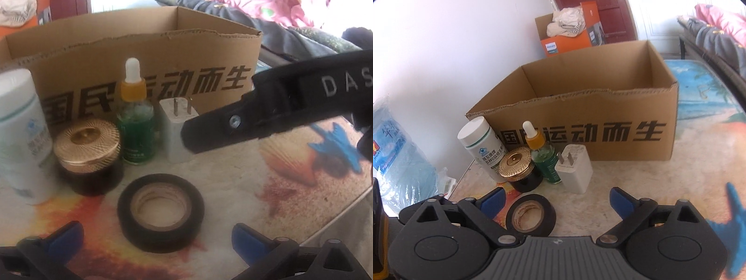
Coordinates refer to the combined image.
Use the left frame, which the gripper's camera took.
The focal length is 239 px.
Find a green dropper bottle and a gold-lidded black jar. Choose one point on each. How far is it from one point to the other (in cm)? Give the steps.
Green dropper bottle: pixel (135, 125), depth ≈ 18.3 cm
Gold-lidded black jar: pixel (89, 156), depth ≈ 16.5 cm
Offset across the image ≈ 4.1 cm
Depth offset = 18.3 - 16.5 = 1.8 cm
Total distance = √(offset across the image² + depth offset²) = √(4.1² + 1.8²) = 4.5 cm
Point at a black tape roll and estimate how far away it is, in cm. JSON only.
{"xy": [160, 213], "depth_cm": 17.8}
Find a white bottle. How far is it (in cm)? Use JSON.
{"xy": [11, 125], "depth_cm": 12.9}
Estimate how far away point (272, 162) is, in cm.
22.6
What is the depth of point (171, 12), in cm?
34.5
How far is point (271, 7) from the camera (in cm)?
66.0
